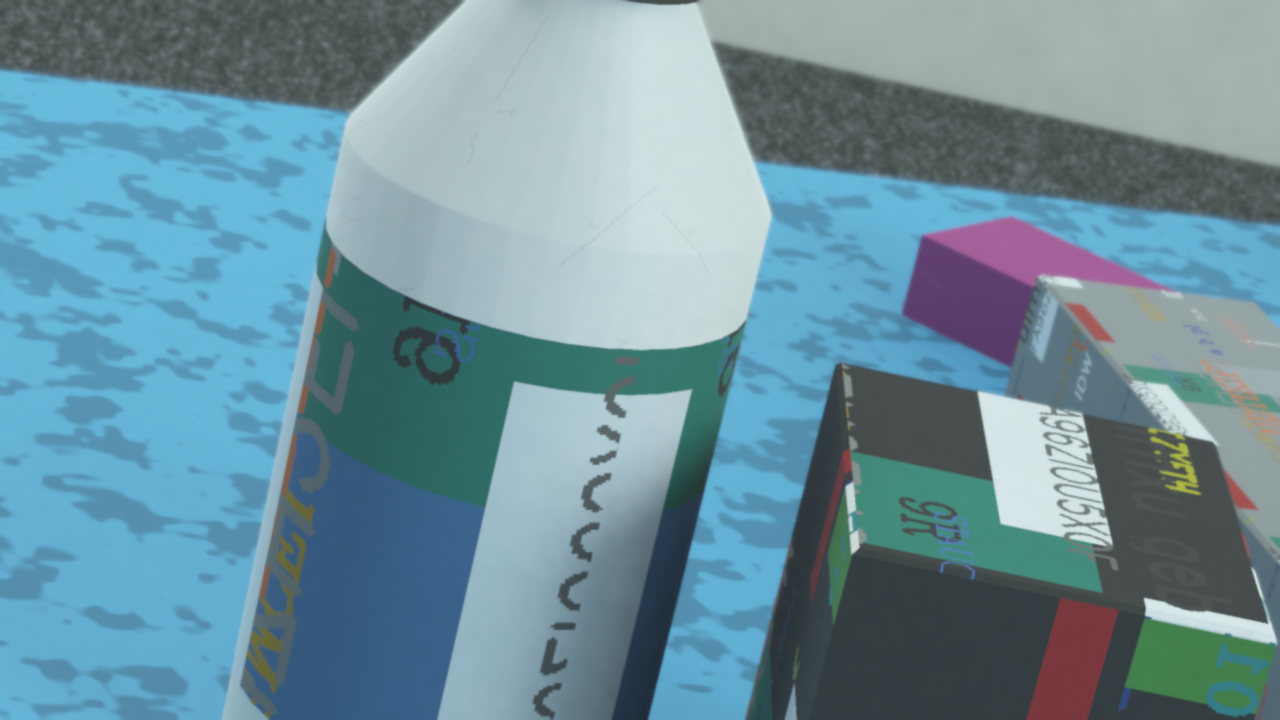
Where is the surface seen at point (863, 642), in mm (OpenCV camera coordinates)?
(29, 37, 559)

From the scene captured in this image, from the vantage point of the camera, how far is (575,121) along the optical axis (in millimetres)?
574

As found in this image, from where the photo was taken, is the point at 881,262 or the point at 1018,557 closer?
the point at 1018,557

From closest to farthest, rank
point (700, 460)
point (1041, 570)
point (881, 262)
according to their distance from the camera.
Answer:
point (1041, 570)
point (700, 460)
point (881, 262)

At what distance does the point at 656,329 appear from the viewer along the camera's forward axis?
580 millimetres

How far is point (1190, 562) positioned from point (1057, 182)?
114.49 inches

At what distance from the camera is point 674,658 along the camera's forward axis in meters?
0.69

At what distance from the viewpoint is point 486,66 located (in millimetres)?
578

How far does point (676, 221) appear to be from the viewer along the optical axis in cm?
57.7

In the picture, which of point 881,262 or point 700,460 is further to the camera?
point 881,262

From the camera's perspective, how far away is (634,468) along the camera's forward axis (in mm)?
588

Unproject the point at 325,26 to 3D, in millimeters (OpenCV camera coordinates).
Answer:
(-250, -265, 3421)

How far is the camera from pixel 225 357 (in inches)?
30.42

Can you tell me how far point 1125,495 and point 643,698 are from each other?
7.5cm

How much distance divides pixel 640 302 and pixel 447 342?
0.03m

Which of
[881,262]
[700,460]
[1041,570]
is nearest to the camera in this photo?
[1041,570]

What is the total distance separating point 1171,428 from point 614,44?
198mm

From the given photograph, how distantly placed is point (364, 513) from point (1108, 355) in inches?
8.62

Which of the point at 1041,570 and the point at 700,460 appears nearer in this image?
the point at 1041,570

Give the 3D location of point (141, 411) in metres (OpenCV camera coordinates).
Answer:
(-0.086, 0.009, 0.741)

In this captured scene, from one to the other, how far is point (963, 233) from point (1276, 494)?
0.17m

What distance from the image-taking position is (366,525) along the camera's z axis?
59.0 cm

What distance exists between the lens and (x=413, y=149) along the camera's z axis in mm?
579
